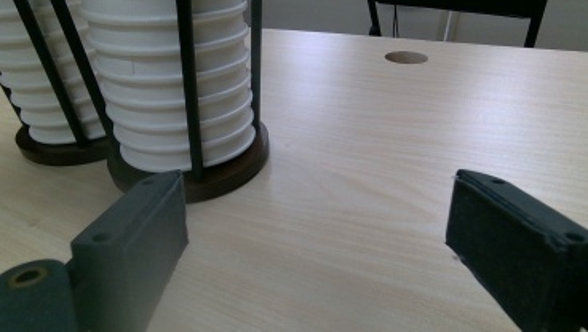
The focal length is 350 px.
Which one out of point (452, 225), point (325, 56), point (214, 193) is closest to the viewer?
point (452, 225)

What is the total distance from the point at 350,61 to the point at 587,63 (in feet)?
0.821

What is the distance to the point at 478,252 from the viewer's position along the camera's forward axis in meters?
0.088

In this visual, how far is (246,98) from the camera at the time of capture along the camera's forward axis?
8.27 inches

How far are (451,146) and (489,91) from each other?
0.116m

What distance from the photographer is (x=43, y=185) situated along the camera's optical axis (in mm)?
222

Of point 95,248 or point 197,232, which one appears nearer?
point 95,248

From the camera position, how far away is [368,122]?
0.281 metres

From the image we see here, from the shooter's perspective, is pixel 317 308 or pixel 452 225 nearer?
pixel 452 225

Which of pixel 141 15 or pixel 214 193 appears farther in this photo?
pixel 214 193

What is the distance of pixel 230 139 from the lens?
205 millimetres

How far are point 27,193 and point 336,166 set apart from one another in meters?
0.198

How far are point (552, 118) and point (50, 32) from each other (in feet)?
1.178

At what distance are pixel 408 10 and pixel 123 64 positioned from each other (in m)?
1.459

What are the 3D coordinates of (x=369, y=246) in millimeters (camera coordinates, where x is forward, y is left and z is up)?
(172, -38, -40)

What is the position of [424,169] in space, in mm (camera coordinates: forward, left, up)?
(224, -83, -3)

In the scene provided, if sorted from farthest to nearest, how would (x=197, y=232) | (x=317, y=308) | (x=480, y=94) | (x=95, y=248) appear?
(x=480, y=94) → (x=197, y=232) → (x=317, y=308) → (x=95, y=248)

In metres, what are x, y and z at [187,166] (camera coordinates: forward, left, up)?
(0.199, 0.061, 0.000)

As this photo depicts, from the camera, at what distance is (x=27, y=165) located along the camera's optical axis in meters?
0.243

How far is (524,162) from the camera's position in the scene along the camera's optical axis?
8.99 inches

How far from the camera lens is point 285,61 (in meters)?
0.414

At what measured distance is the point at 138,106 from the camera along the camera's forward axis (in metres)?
0.178

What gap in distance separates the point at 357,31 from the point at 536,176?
1447 mm
